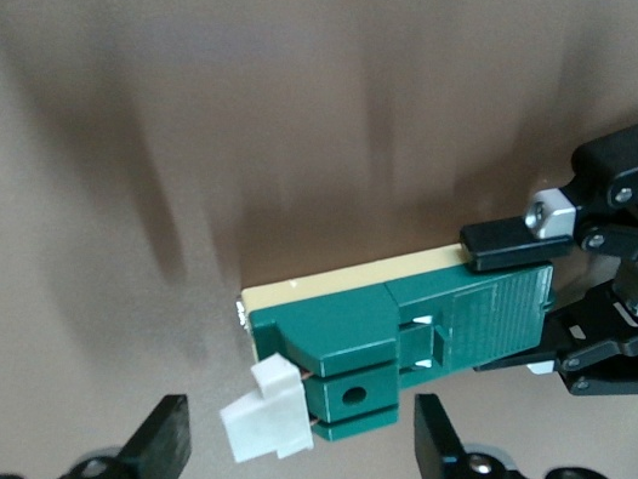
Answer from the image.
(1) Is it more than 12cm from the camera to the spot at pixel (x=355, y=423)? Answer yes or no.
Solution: Yes.
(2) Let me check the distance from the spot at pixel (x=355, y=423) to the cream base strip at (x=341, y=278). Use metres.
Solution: Approximately 0.054m.
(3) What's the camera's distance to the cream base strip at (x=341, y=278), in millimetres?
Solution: Approximately 185mm.
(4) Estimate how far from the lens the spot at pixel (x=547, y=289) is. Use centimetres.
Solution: Approximately 18.7cm.
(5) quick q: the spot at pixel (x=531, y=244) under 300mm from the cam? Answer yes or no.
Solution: Yes.
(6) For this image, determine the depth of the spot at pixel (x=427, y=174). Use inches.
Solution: Approximately 7.2in.
